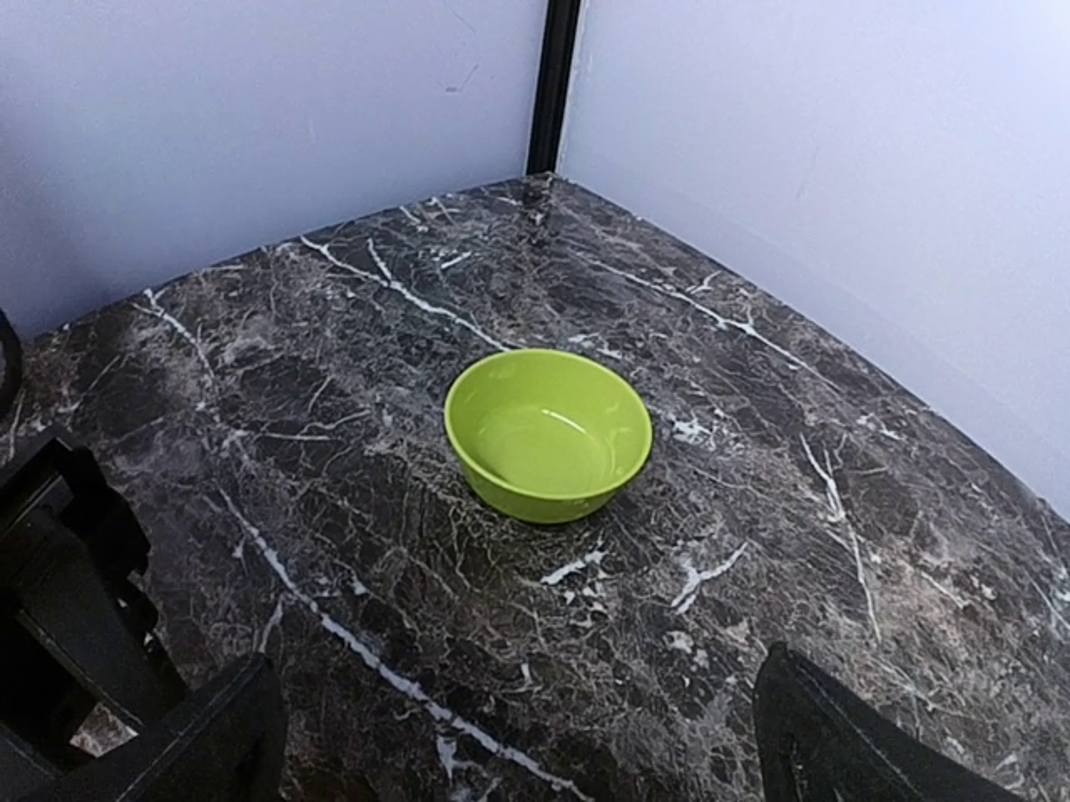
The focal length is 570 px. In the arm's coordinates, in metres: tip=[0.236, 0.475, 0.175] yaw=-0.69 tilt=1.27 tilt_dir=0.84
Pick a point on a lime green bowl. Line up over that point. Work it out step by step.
Lime green bowl: pixel (547, 430)
Where the gripper would land: (468, 801)
Gap right in the image: about 0.037 m
Gap up in the image: about 0.213 m
Image right, in the arm's axes = (cos(yaw), sin(yaw)) = (cos(-0.69), sin(-0.69)) = (0.771, -0.637)
Image up, in the arm's axes = (-sin(yaw), cos(yaw)) = (0.637, 0.771)
Move = gap right * image right + gap up * image up = 0.037 * (0.771, -0.637) + 0.213 * (0.637, 0.771) = (0.164, 0.141) m
New position = tip + move = (0.236, 0.475) + (0.164, 0.141) = (0.400, 0.616) m
Distance to move = sqrt(0.164^2 + 0.141^2) = 0.216 m
Already lined up (within 0.02 m)? 0.216 >= 0.02, so no
